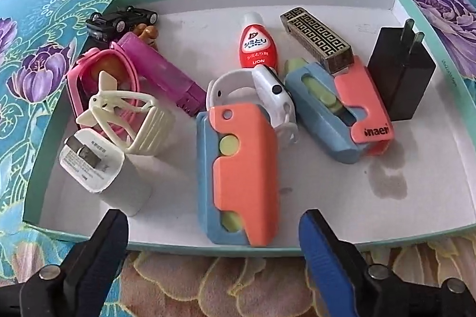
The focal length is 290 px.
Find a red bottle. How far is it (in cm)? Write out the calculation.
Location: (256, 43)
Endpoints: (239, 41), (274, 41)
Size in pixels = 274 - 239 = 35 px
True size ≈ 2.6 cm
Distance from the camera = focal length × true size / size in pixels = 290 × 2.6 / 35 = 21.5 cm
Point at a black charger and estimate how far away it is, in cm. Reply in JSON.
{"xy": [401, 67], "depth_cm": 14.0}
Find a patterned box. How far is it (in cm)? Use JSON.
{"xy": [317, 39], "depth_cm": 18.6}
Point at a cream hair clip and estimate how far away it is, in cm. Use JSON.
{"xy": [131, 120], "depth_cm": 15.9}
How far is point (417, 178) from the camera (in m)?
0.152
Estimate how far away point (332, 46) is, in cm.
17.5
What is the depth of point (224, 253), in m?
0.131
